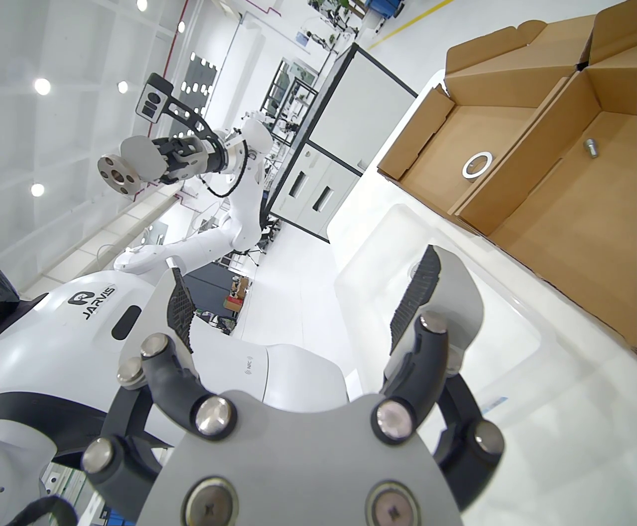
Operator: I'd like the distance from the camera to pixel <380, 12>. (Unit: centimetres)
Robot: 370.5 centimetres.
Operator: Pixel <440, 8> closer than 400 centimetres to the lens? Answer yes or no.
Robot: Yes.
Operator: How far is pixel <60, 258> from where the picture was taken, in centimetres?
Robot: 449.8 centimetres.
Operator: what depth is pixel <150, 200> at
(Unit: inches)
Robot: 225.3 inches.
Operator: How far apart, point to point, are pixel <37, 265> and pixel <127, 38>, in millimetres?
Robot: 4584 millimetres.
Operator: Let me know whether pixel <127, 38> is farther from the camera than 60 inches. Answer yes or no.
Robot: Yes.
